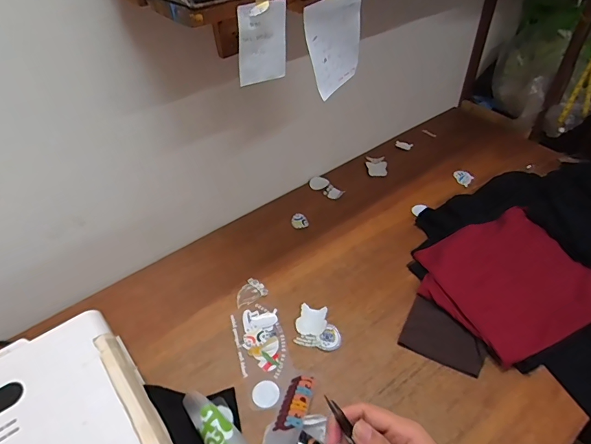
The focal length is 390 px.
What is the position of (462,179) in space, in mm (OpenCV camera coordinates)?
(545, -140, 1282)

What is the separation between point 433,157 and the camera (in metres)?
1.370

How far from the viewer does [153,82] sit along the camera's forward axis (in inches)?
33.96

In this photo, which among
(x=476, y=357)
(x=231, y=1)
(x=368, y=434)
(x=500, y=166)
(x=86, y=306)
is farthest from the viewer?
(x=500, y=166)

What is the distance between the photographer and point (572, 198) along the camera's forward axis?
3.358ft

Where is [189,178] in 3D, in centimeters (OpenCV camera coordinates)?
(-27.6, -11.4, 103.6)

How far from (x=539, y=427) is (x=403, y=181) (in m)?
0.764

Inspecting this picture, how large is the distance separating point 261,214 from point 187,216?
212 millimetres

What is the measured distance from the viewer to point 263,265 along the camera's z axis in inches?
40.89

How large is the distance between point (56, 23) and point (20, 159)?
0.955ft

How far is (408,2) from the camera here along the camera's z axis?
120.6cm

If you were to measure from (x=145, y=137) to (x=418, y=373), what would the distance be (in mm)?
803

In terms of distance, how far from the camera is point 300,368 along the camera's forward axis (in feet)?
2.758

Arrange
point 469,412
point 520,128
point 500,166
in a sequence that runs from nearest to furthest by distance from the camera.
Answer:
1. point 469,412
2. point 500,166
3. point 520,128

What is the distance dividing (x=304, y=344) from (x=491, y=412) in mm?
392

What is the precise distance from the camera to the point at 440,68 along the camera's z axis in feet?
4.643

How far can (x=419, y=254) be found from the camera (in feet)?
3.381

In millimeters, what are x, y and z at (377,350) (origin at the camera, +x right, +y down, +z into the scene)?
(179, 279, 859)

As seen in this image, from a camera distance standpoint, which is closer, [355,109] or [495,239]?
[495,239]

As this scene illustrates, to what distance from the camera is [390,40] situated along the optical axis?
1309 mm

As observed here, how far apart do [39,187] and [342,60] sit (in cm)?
70.4

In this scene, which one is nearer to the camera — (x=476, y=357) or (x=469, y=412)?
(x=469, y=412)

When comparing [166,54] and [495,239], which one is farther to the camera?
[495,239]
